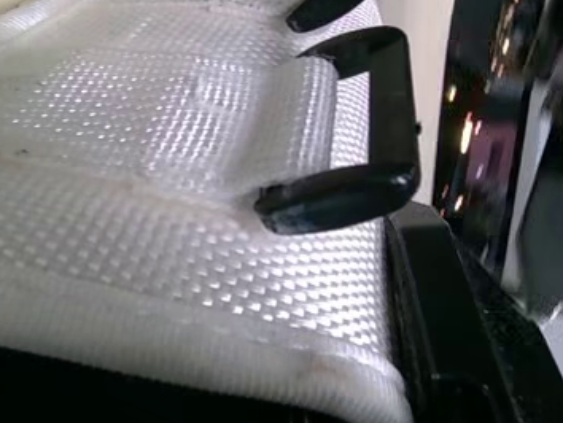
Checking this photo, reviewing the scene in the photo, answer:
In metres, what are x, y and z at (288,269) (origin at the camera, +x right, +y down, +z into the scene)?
(0.001, 0.006, 0.062)

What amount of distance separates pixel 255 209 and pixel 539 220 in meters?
0.09

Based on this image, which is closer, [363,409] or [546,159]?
[363,409]

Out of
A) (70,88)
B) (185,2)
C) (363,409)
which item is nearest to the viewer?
(363,409)

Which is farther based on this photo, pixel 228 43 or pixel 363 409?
pixel 228 43

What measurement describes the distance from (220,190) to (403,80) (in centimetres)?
3.0

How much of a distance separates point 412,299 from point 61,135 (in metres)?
0.04

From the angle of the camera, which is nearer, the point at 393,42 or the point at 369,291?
the point at 369,291

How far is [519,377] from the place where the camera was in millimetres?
60

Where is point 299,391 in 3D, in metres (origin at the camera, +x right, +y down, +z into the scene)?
(0.002, 0.016, 0.056)

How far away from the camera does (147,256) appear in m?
0.06

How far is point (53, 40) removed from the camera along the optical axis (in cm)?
9.5

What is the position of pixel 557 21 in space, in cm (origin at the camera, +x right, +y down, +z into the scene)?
(6.4, -4.4, 14.1)

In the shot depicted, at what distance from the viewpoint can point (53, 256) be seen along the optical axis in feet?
0.20

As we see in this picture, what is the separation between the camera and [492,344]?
6.1 centimetres

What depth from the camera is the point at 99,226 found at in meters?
0.06

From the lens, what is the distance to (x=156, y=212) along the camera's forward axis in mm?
64

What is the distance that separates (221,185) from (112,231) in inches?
0.49

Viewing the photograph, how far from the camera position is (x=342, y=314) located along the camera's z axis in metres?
0.06

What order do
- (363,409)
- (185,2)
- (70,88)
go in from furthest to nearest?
(185,2), (70,88), (363,409)

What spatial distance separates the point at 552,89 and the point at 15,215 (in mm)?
118

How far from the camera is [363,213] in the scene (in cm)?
6.3
